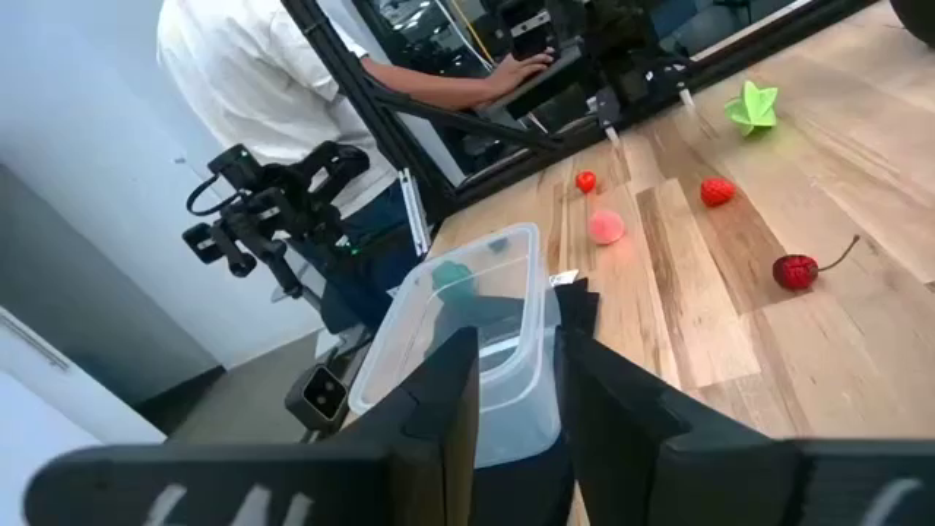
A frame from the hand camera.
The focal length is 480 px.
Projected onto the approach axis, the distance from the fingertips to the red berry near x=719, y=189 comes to 11.9 in.
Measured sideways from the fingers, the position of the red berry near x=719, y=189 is 7.6 in to the right.
